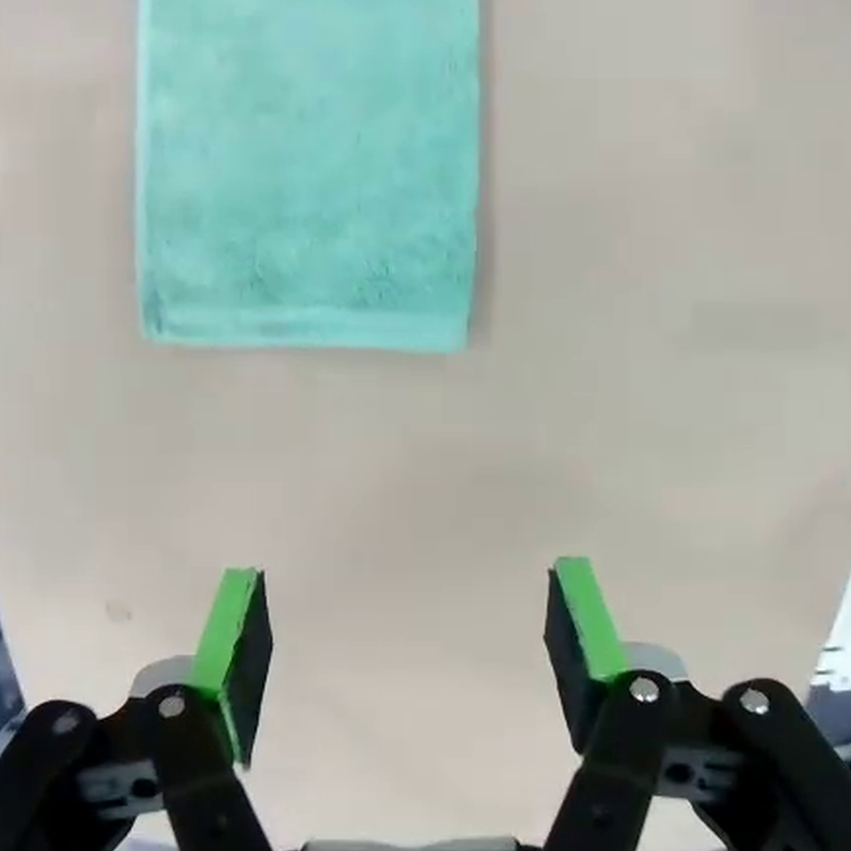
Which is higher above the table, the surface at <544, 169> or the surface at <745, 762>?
surface at <745, 762>
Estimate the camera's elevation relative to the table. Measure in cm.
36.5
